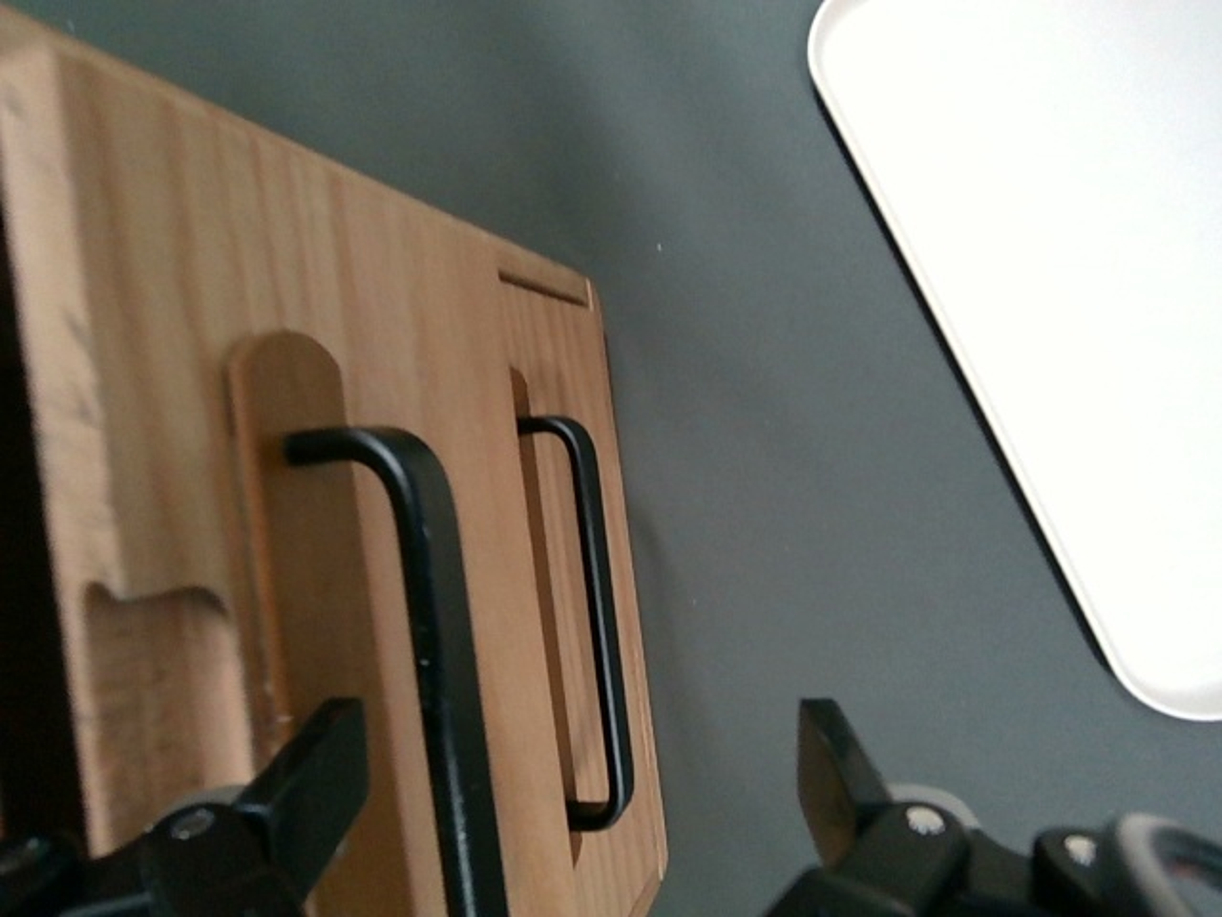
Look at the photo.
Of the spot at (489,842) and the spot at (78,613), the spot at (489,842) is lower.
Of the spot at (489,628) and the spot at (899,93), the spot at (489,628) is higher.
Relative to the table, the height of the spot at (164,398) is 30.7 centimetres.
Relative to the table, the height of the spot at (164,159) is 29.8 centimetres.
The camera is 39.8 centimetres above the table.
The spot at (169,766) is 31.2 centimetres above the table.
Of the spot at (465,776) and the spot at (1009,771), the spot at (465,776) is higher.
